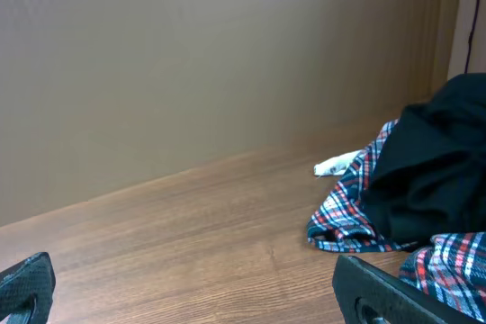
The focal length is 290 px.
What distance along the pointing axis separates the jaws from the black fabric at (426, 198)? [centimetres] 17.6
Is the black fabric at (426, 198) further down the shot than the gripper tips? no
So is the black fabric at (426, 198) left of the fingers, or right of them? right
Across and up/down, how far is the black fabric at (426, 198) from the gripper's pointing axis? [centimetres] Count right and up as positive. 22.3, -8.2
